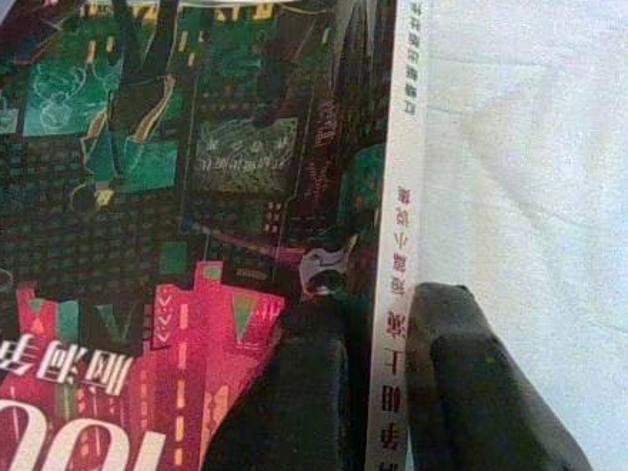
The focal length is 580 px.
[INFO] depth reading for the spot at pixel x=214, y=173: 15.3 cm.
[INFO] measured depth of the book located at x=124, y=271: 14.2 cm.
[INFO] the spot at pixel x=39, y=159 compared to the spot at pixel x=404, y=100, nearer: The spot at pixel x=404, y=100.
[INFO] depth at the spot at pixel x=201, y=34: 17.7 cm.
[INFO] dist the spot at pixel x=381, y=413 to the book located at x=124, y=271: 8.4 cm.
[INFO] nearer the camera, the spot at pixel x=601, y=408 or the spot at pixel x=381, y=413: The spot at pixel x=381, y=413.
